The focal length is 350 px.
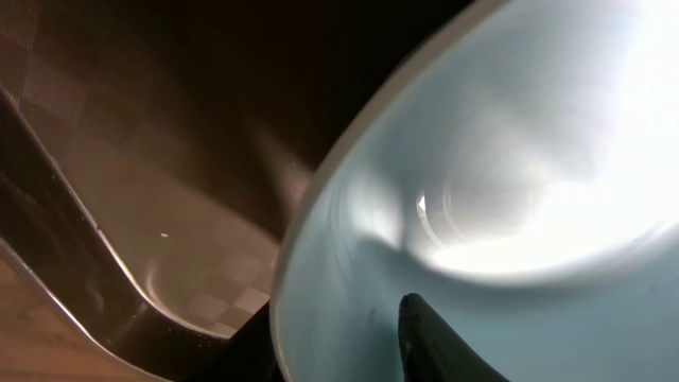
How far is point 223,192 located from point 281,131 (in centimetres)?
2.5

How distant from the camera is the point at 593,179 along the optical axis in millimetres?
92

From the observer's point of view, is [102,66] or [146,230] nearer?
[102,66]

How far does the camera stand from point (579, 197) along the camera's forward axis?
3.72 inches

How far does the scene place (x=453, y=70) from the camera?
0.074 m

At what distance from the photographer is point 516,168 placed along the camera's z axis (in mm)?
89

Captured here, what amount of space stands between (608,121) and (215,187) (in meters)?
0.100

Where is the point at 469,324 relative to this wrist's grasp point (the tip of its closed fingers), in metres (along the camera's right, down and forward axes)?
(0.043, 0.011, 0.019)

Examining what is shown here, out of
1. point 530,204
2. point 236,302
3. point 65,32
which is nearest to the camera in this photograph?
point 65,32

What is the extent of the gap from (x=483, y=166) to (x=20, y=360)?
0.652 feet

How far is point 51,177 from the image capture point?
0.090m

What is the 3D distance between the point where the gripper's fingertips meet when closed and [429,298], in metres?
0.032

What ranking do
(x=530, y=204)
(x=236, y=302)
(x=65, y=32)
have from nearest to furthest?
(x=65, y=32)
(x=530, y=204)
(x=236, y=302)

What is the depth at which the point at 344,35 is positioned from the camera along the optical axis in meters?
0.072

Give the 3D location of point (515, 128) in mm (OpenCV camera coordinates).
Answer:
(42, -15, 83)

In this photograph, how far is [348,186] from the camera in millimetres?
86

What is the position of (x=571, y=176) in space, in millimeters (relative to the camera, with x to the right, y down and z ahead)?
(61, -4, 91)

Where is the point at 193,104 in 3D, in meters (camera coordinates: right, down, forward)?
(-0.035, -0.020, 0.081)

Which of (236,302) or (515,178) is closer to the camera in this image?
(515,178)

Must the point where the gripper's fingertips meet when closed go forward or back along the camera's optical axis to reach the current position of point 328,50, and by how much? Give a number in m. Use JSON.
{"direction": "back", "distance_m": 0.021}

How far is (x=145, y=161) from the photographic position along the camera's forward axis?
0.089 meters

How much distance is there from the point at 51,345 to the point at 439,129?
0.173 m

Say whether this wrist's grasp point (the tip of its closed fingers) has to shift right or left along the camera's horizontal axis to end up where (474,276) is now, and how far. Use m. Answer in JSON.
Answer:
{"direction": "right", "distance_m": 0.043}

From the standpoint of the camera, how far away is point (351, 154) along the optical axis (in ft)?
0.270

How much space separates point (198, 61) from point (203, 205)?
40 mm

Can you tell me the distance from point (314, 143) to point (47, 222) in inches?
3.02
